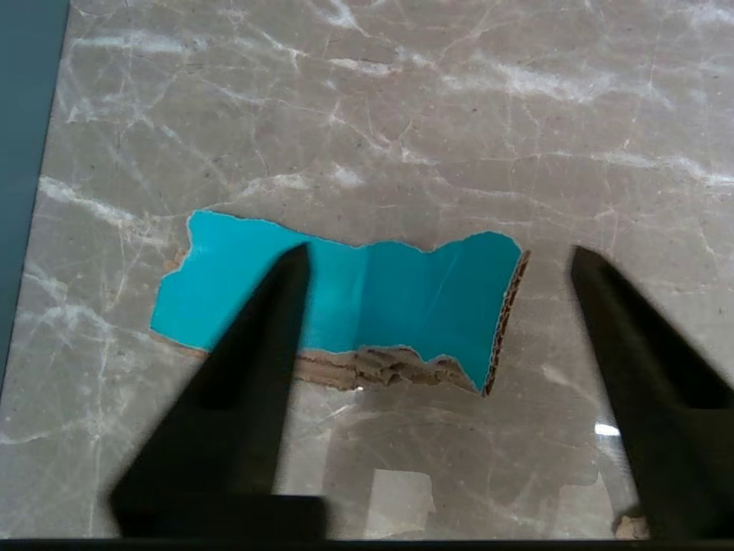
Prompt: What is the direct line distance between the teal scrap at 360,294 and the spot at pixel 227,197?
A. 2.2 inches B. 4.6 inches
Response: A

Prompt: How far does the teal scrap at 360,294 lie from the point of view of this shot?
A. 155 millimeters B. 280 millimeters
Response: A

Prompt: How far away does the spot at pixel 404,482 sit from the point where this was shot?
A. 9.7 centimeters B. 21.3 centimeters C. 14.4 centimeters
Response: C

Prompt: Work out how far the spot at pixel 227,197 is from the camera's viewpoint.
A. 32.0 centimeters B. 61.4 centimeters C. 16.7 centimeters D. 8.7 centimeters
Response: C

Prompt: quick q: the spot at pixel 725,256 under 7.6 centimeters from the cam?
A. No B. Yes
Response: A

